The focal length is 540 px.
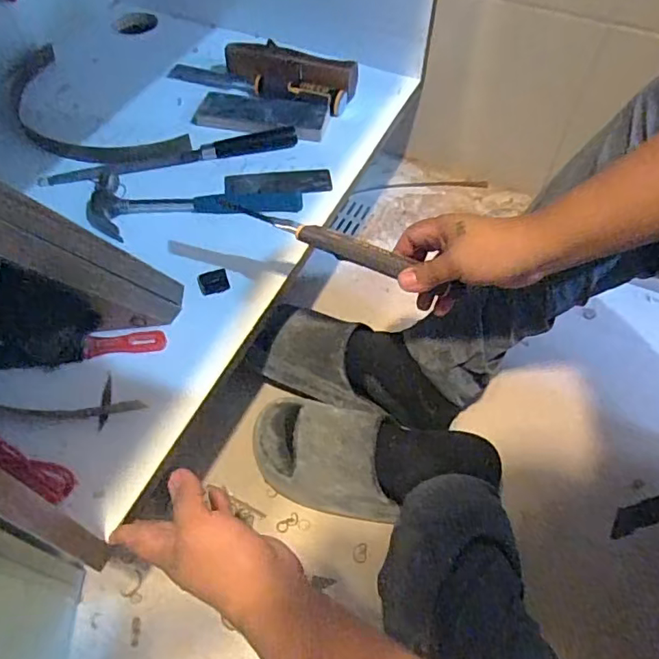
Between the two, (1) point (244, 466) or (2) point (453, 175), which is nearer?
(1) point (244, 466)

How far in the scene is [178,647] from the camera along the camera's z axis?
1.801ft

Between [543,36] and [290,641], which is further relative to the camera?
[543,36]

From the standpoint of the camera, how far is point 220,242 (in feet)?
2.080

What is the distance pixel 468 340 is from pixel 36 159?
599 mm

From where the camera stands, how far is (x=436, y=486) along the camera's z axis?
516 millimetres

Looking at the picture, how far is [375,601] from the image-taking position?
0.561 meters

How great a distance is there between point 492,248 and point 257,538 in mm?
292

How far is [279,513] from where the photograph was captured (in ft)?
2.025

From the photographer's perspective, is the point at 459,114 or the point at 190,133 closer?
the point at 190,133

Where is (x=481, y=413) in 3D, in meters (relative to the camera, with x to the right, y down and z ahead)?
(0.193, 0.107, 0.688)

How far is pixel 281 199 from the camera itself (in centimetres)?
67.0

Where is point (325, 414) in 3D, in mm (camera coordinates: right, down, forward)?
(-4, 94, 598)

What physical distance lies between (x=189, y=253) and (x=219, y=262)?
0.134 feet

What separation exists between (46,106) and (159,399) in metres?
0.531

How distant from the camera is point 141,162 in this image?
2.310 feet

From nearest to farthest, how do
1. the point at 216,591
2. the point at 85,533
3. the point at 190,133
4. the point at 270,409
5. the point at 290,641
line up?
the point at 290,641 < the point at 216,591 < the point at 85,533 < the point at 270,409 < the point at 190,133

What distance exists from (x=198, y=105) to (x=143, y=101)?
9.3 centimetres

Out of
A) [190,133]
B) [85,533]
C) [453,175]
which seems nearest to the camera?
[85,533]

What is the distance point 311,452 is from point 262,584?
0.254 meters

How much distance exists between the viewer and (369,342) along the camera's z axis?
646mm

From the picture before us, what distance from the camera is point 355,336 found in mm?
649

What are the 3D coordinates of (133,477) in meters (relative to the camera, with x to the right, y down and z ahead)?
(-0.173, 0.131, 0.477)
